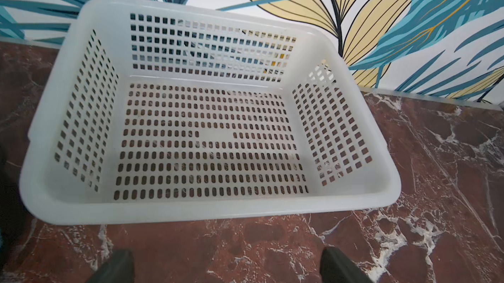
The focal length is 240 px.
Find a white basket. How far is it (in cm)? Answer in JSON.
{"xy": [273, 143], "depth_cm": 36.9}
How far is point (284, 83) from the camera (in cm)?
43.4
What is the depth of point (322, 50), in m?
0.374
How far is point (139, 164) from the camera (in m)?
0.306
